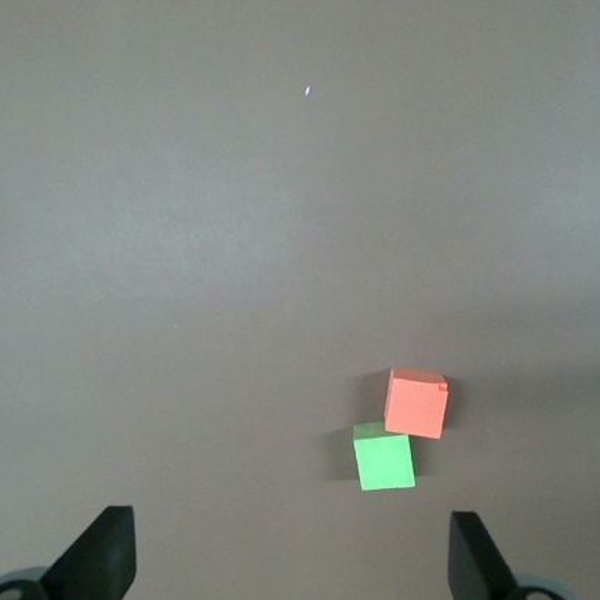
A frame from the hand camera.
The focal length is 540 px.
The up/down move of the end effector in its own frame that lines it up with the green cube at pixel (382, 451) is 10.1 cm down.
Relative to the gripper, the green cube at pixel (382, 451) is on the right.
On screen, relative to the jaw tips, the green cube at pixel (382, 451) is higher.
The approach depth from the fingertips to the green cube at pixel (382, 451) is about 41.7 cm.
